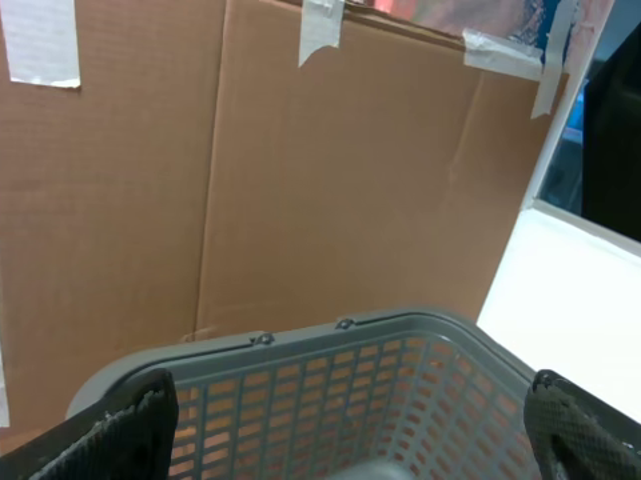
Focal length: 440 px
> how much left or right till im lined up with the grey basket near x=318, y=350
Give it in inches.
left by 1.3 inches
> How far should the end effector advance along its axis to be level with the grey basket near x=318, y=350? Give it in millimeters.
290 millimeters
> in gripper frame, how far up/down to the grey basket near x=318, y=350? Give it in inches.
down by 9.2 inches
